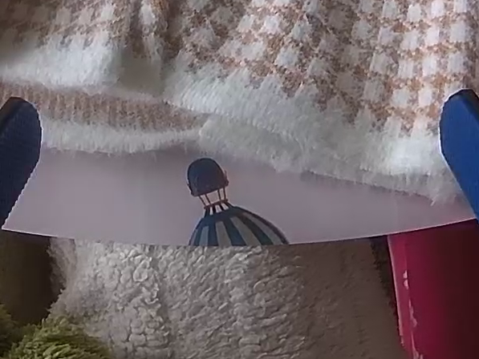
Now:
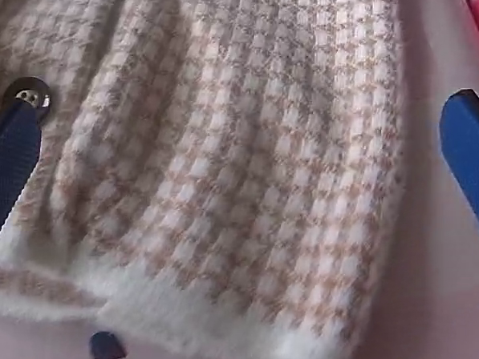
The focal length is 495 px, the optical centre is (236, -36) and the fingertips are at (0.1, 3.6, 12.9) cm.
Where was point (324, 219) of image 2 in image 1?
[421, 22]
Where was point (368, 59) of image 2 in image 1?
out of view
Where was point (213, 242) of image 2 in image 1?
[315, 46]
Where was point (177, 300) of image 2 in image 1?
[285, 108]
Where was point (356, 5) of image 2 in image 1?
out of view
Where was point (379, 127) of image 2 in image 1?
out of view
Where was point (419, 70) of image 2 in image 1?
out of view
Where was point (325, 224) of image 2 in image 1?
[423, 27]
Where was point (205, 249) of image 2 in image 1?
[309, 53]
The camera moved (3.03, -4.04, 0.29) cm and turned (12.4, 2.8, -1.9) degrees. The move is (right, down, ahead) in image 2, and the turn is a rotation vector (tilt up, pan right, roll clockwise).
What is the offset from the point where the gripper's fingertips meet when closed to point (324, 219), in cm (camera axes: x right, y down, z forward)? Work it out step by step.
Same point in image 1: (421, 22)
Lens distortion: too large to triangulate
Depth ≈ 19.0 cm
Right of the camera ≈ 3.8 cm
Down from the camera ≈ 11.0 cm
Offset = (right, down, depth) − fingertips = (3.8, 11.0, 19.0) − (0.1, 3.6, 12.9) = (3.7, 7.4, 6.1) cm
Between the fingers? no
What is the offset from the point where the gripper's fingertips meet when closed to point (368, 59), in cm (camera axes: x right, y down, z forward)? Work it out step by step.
Same point in image 1: out of view, so can't triangulate
Depth ≈ 24.9 cm
Right of the camera ≈ 6.9 cm
Down from the camera ≈ 5.0 cm
Offset = (right, down, depth) − fingertips = (6.9, 5.0, 24.9) − (0.1, 3.6, 12.9) = (6.8, 1.4, 12.0) cm
Between the fingers? no
